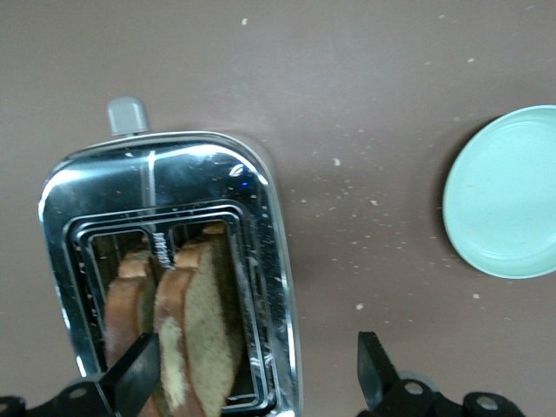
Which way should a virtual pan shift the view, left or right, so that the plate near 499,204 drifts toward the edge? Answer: left
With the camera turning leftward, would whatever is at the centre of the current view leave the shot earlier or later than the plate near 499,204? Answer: later
